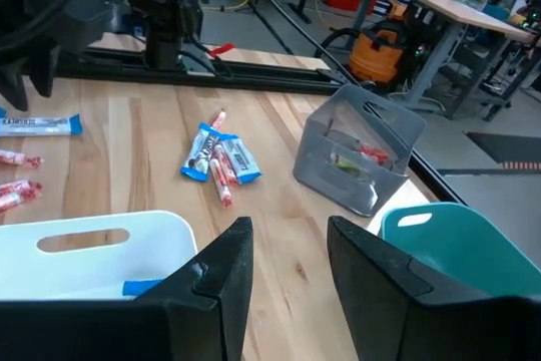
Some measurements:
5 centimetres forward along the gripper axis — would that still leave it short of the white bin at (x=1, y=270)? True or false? true
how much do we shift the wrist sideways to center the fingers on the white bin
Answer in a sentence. The off-center distance of the white bin from the gripper centerline is 18.2 centimetres left.
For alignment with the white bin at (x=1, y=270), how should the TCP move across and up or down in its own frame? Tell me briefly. Go 18.2 centimetres left and 7.4 centimetres down.
